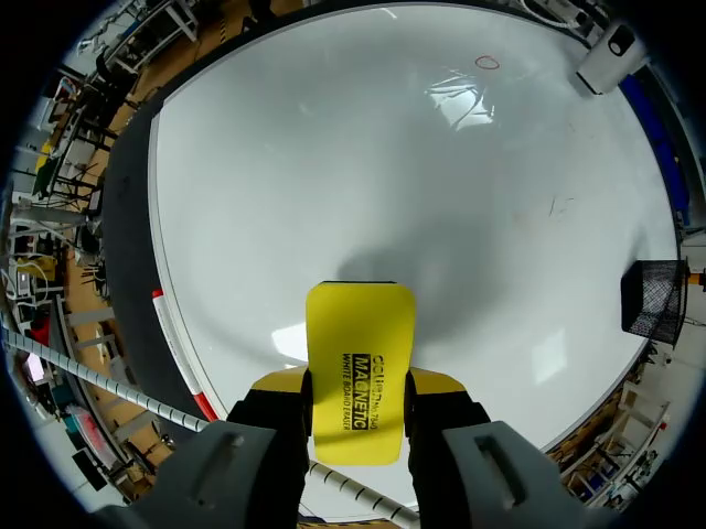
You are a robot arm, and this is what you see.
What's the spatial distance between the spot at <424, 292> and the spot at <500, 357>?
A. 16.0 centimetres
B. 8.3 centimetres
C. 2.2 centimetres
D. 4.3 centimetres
B.

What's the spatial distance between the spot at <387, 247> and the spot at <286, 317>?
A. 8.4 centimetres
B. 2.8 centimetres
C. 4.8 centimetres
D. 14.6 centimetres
A.

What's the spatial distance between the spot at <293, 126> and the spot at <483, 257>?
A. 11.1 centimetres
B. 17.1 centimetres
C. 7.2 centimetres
B.

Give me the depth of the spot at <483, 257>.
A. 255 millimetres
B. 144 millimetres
B.

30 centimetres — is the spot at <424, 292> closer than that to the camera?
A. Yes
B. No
A.

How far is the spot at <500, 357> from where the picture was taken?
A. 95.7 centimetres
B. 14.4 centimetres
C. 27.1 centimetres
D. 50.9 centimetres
B.

